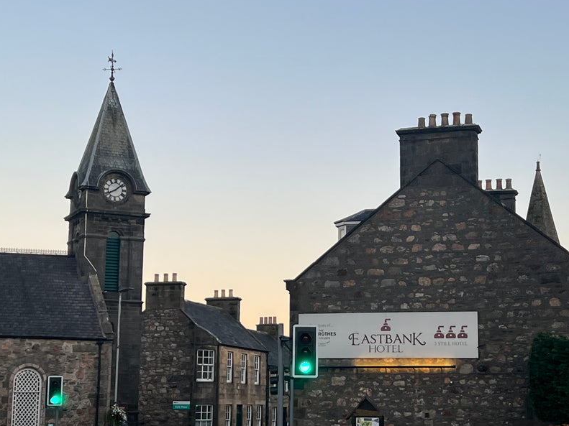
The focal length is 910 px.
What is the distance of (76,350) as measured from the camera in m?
39.8

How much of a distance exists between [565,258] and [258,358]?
117ft

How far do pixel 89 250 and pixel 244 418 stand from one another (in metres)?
17.7

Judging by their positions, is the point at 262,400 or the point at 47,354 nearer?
the point at 47,354

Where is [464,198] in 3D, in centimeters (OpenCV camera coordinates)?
(546, -44, 2743)

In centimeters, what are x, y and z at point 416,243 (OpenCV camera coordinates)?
(404, 95, 2774)

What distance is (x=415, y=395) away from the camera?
88.7ft

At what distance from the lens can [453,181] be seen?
2767 centimetres

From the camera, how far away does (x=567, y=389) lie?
78.9 ft

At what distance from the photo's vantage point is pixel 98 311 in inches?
1630

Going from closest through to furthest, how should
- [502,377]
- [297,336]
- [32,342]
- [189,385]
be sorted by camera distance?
[297,336] → [502,377] → [32,342] → [189,385]

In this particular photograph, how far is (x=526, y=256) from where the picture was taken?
26666 mm

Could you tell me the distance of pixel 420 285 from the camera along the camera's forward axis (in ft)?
90.3

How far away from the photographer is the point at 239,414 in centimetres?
5533

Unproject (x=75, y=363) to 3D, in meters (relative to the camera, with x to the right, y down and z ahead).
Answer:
(-9.09, 6.59, 39.74)

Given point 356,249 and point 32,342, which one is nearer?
point 356,249

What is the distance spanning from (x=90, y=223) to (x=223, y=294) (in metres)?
20.2

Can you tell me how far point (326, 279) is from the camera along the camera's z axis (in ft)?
93.7

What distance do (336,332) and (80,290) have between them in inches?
728

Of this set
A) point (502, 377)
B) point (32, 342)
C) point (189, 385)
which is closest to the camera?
point (502, 377)

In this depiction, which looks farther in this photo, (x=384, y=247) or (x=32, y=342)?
(x=32, y=342)

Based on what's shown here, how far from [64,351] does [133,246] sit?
731 cm

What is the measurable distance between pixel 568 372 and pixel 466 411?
3650 millimetres
